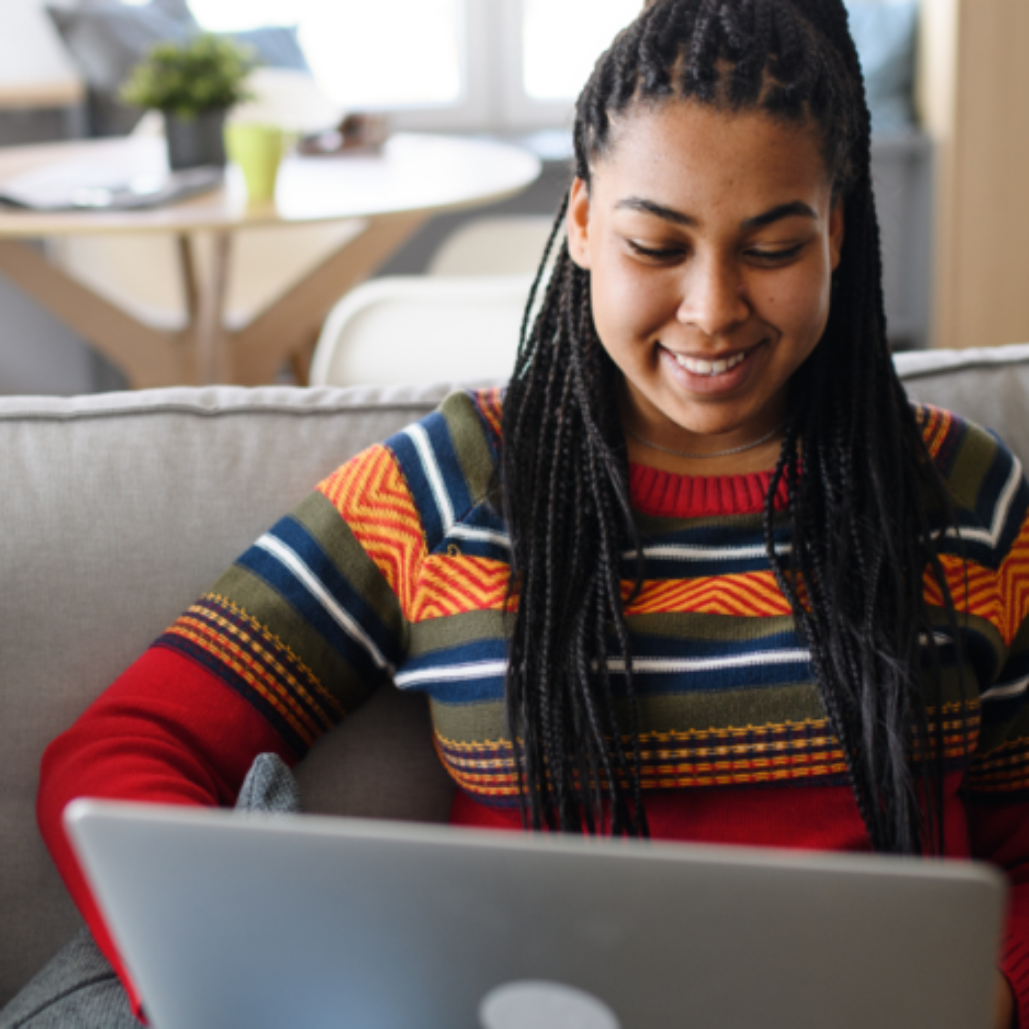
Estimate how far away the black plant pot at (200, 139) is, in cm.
266.6
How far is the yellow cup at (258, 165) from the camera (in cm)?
248.0
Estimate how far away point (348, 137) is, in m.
3.066
